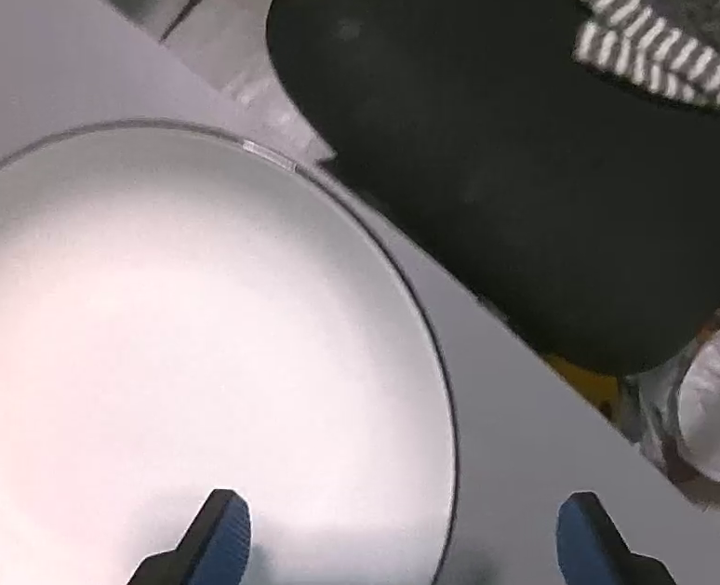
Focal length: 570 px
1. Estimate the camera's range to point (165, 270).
That's 14.7 cm.
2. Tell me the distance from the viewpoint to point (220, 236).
About 14.2 cm from the camera.
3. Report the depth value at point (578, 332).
Roughly 43.1 cm from the viewpoint.
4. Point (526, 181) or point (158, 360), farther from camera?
That's point (526, 181).
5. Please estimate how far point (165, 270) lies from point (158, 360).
I get 2.5 cm.
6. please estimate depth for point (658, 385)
I'd say 63.2 cm.
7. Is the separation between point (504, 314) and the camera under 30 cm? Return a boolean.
false
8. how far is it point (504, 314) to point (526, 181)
I'd say 11.9 cm.
